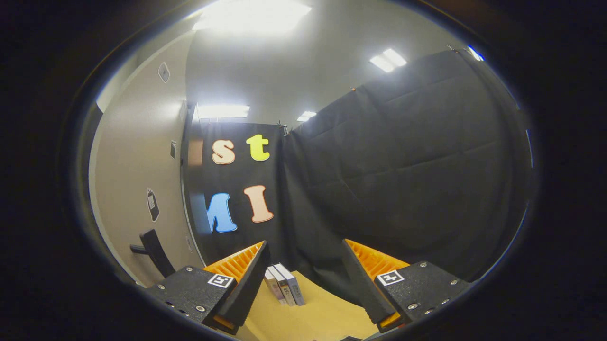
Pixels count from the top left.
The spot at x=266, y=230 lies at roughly 111.6 cm from the camera.
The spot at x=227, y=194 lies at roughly 103.6 cm from the camera.
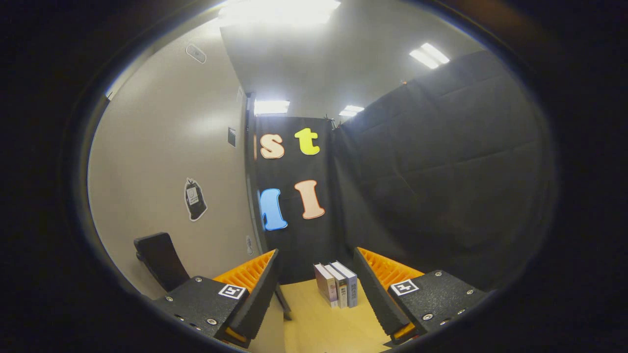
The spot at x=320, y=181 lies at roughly 130.9 cm from the camera.
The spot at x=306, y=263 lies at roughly 104.9 cm from the camera.
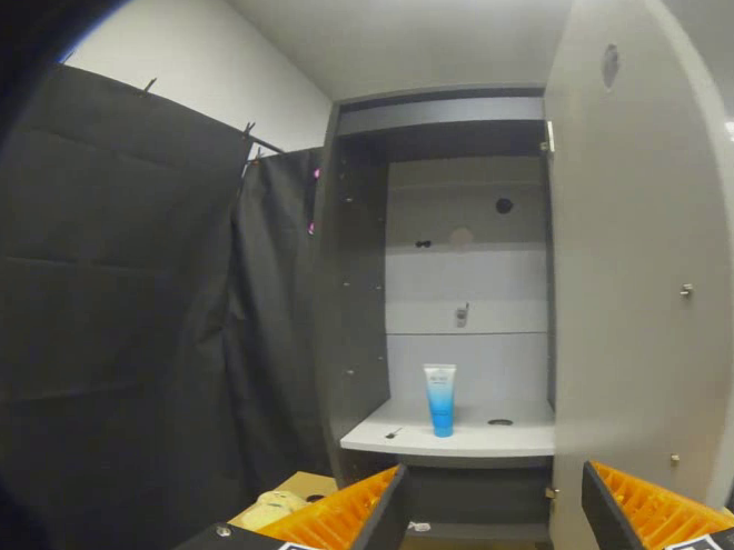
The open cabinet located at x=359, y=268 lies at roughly 67.7 cm from the camera.
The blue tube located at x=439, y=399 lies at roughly 52.1 cm from the camera.
